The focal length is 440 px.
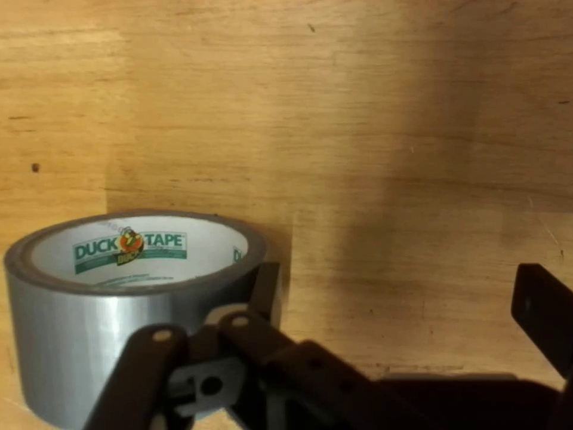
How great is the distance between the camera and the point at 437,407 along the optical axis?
0.279 feet

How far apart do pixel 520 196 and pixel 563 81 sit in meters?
0.048

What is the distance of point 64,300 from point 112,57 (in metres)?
0.114

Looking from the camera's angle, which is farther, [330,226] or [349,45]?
[330,226]

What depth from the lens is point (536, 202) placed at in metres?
0.180

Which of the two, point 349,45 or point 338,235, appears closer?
point 349,45

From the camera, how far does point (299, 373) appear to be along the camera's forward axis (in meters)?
0.088

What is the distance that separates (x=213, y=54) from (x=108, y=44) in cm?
4.8

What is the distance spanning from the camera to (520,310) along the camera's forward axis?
150 mm

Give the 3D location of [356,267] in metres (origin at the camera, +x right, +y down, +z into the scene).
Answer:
(0.033, 0.025, 0.204)

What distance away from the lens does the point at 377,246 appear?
0.199 m

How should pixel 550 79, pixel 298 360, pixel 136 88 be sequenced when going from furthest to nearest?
pixel 136 88 > pixel 550 79 > pixel 298 360

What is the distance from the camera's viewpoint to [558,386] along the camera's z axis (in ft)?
0.658

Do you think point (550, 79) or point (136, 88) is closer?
point (550, 79)

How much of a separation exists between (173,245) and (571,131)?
0.178 meters

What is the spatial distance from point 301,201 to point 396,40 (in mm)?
79

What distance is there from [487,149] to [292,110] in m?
0.084

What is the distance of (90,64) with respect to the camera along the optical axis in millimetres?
203

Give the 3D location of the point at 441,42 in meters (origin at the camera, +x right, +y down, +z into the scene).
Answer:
(0.062, -0.069, 0.171)

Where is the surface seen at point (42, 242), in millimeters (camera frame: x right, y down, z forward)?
(-94, 11, 177)

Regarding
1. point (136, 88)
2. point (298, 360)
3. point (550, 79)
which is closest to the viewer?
point (298, 360)

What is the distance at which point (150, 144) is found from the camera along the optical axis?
208 millimetres

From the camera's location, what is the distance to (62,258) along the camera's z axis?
0.183m
